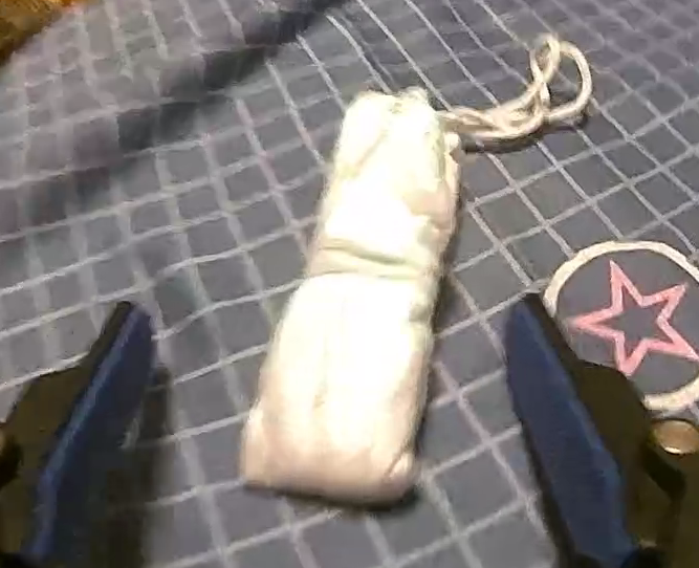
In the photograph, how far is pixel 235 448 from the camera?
0.376 ft

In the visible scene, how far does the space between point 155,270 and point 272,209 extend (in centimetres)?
3.0

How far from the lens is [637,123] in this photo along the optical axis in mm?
151

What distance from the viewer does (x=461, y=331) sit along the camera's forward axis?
0.124 metres

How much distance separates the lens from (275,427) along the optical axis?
10.3 cm

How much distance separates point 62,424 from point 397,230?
6.6cm

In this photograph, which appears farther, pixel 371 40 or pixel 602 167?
pixel 371 40

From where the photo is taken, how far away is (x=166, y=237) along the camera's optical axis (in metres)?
0.143

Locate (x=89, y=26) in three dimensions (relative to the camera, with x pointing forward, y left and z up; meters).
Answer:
(0.197, 0.091, 0.086)

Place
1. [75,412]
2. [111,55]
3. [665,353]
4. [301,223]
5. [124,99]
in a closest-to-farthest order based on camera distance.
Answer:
[75,412], [665,353], [301,223], [124,99], [111,55]

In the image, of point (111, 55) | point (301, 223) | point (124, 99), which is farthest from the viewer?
point (111, 55)

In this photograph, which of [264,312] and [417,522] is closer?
[417,522]

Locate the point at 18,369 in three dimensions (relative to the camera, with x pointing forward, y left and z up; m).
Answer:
(0.124, 0.070, -0.021)

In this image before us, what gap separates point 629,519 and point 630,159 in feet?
0.335

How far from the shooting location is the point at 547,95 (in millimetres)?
154

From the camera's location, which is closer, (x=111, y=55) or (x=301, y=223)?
(x=301, y=223)

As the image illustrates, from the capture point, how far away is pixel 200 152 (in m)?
0.157

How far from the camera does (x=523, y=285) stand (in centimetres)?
12.8

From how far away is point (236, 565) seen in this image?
103 mm

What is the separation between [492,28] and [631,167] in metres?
0.065

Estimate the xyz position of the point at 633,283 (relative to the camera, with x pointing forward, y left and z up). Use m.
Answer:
(0.125, -0.059, -0.002)

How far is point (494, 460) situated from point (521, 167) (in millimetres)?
71

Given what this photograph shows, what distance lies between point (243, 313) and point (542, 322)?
59 millimetres
